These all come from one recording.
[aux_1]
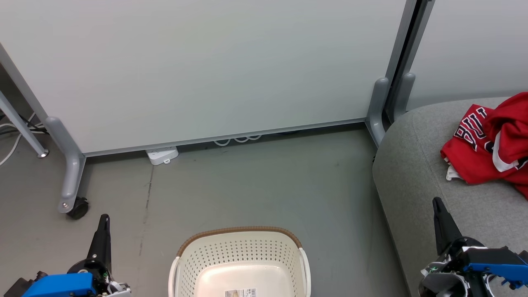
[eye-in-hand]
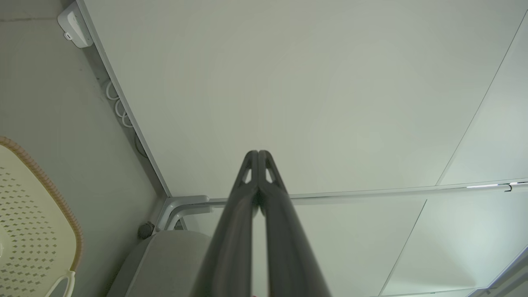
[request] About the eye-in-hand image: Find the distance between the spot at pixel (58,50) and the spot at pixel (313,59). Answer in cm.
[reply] 68.5cm
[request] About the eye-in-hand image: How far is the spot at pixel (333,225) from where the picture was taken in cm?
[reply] 102.0cm
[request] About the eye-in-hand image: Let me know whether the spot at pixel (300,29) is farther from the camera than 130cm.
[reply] no
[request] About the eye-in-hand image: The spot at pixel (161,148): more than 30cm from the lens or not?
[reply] yes
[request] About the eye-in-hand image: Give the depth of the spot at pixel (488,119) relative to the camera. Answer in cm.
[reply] 67.2cm
